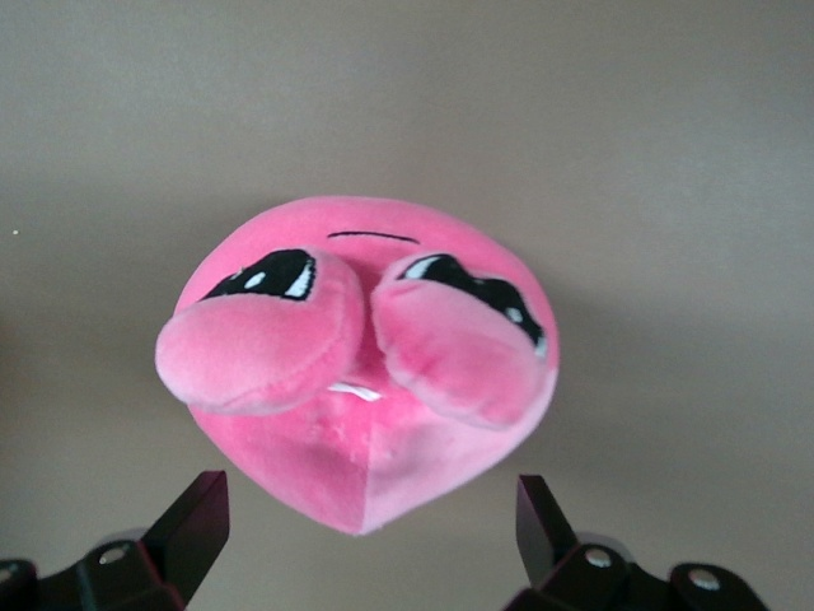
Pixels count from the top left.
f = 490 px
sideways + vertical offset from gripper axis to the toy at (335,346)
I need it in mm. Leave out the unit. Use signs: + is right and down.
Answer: [-9, -54]
